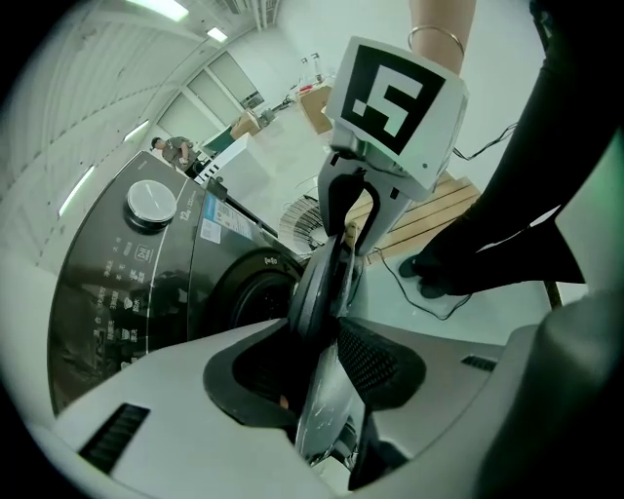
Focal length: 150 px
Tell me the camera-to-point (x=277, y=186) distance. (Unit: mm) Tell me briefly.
Maybe 1814 mm.

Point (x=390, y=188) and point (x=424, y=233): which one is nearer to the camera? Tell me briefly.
That's point (x=390, y=188).

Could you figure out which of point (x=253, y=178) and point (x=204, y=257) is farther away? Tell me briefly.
point (x=253, y=178)

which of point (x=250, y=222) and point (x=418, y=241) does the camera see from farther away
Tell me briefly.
Point (x=418, y=241) is deeper.

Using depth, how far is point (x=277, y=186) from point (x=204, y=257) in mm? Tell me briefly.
1848 mm

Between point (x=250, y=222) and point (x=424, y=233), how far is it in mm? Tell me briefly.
950 mm or so.

